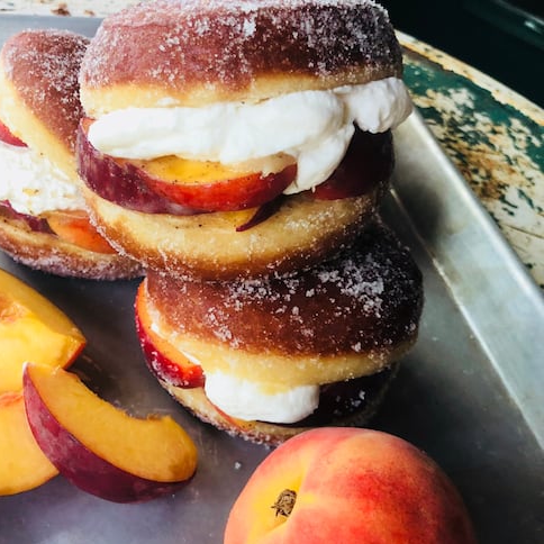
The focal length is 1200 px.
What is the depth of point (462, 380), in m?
0.416
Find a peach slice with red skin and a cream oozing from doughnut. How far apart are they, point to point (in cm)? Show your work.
Peach slice with red skin: pixel (180, 182), depth ≈ 33.1 cm
Cream oozing from doughnut: pixel (259, 127), depth ≈ 31.9 cm
Offset across the image ≈ 2.5 cm
Depth offset = 33.1 - 31.9 = 1.2 cm
Straight-line distance = √(offset across the image² + depth offset²) = √(2.5² + 1.2²) = 2.8 cm
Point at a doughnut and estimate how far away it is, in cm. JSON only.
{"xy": [287, 335], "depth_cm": 35.1}
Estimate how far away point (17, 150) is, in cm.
40.6
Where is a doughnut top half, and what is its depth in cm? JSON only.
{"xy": [45, 76], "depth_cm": 39.4}
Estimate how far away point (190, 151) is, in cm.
32.3
